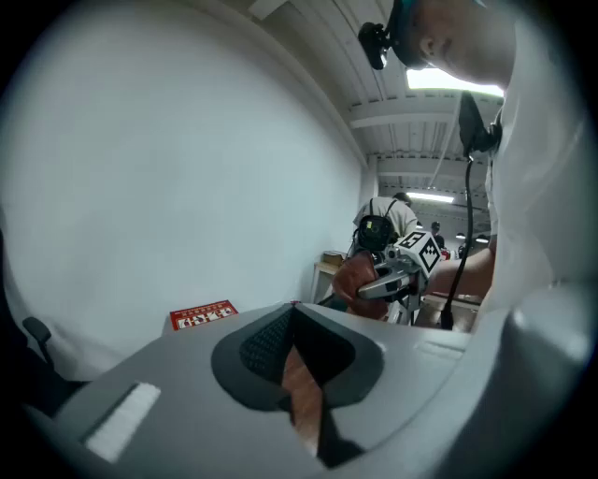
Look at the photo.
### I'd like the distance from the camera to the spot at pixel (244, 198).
About 77.4 centimeters from the camera.

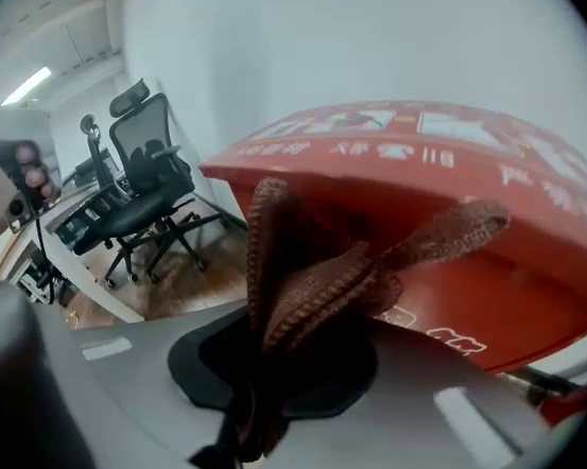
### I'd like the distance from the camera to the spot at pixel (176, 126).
About 66.8 centimeters from the camera.

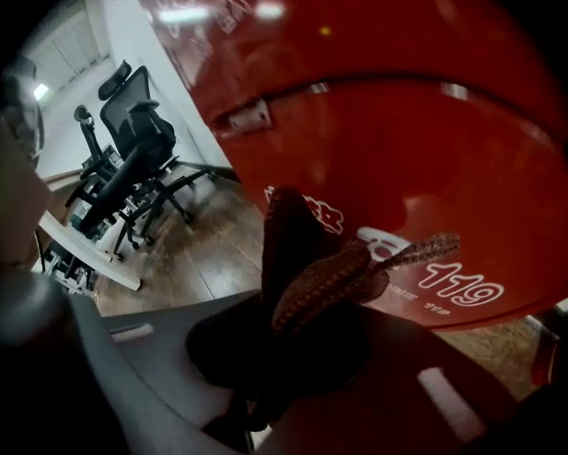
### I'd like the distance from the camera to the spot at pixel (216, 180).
About 79.6 centimeters from the camera.

